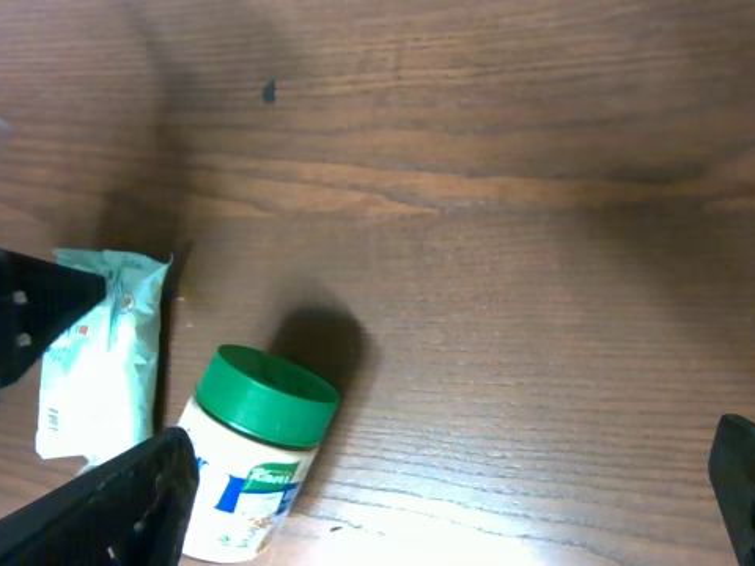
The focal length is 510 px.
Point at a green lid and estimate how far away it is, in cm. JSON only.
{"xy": [271, 400], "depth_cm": 22.7}
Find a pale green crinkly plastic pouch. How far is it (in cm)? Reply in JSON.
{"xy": [99, 360], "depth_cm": 29.3}
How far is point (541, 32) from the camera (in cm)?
29.3
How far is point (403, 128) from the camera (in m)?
0.302
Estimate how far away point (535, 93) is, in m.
0.288
